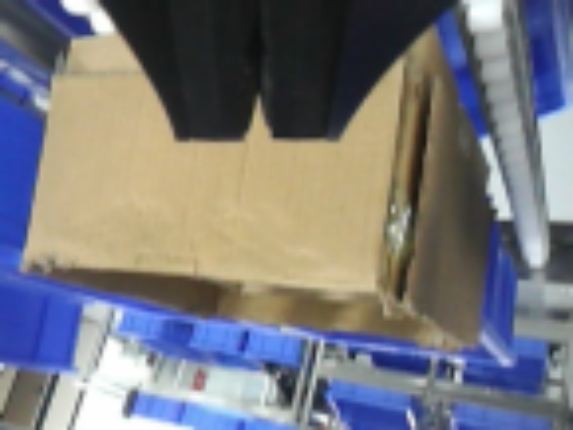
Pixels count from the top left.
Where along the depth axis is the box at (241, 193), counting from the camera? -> 0.452m.
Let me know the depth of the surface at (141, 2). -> 0.082m.
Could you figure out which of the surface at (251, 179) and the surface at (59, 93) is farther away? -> The surface at (59, 93).
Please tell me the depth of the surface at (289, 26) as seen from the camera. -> 0.089m.
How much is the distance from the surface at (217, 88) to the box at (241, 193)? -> 0.352m.
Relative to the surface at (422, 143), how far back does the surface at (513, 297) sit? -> 0.526m.
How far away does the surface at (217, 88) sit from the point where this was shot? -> 0.100m.
